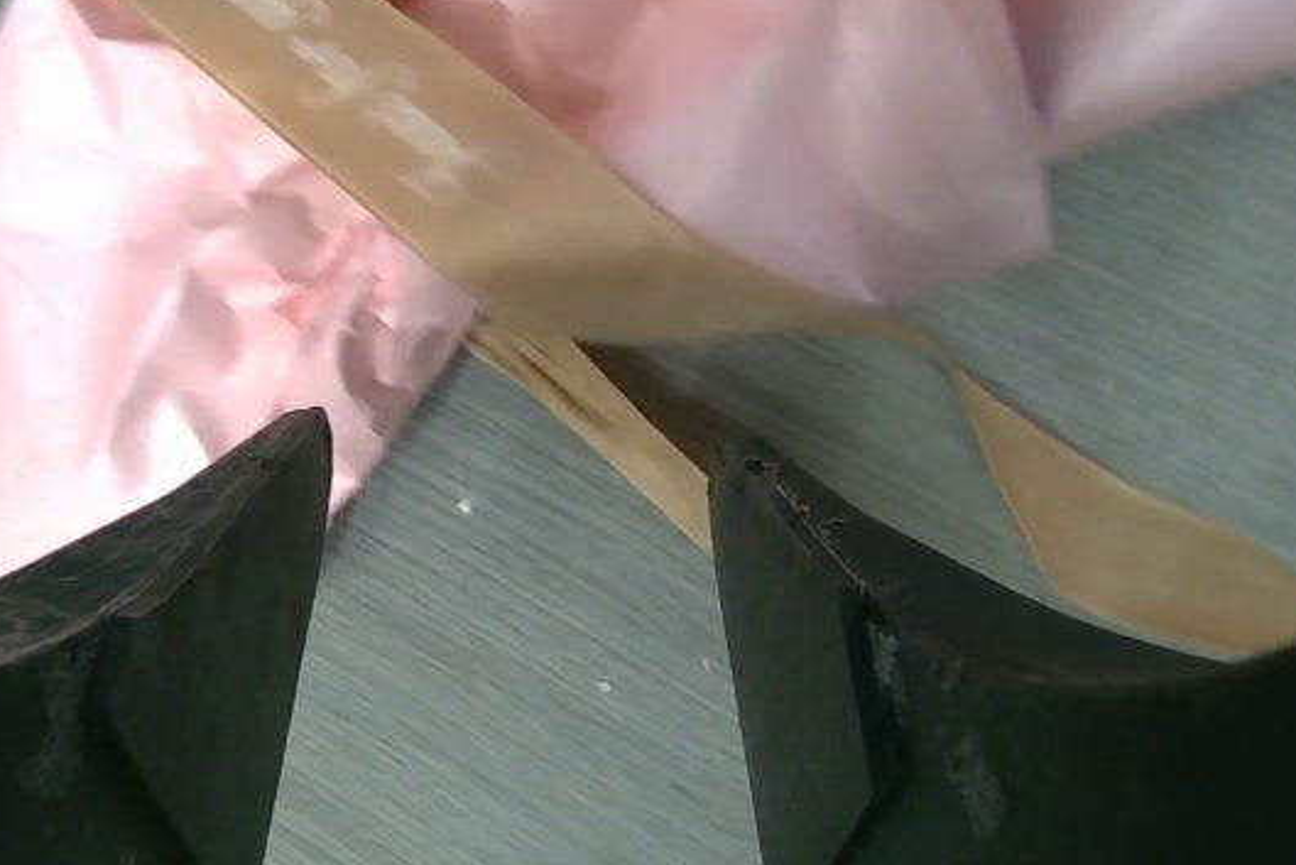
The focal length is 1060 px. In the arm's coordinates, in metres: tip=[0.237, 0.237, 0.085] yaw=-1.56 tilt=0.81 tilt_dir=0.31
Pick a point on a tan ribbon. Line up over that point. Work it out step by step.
Tan ribbon: pixel (584, 265)
Where the gripper would land: (627, 368)
Error right in the image ≈ 0.010 m (as if seen from straight overhead; perspective puts the point's pixel left of the landing spot)
Error up in the image ≈ 0.025 m
Image right, in the arm's axes = (cos(yaw), sin(yaw)) = (cos(-1.56), sin(-1.56)) = (0.011, -1.000)
Image up, in the arm's axes = (-sin(yaw), cos(yaw)) = (1.000, 0.011)
Move = error right * image right + error up * image up = 0.010 * (0.011, -1.000) + 0.025 * (1.000, 0.011) = (0.025, -0.010) m
Goal = tip + move = (0.237, 0.237) + (0.025, -0.010) = (0.262, 0.227) m
Distance to move = sqrt(0.025^2 + (-0.010)^2) = 0.027 m
Already lined up (within 0.02 m)? 0.027 >= 0.02, so no
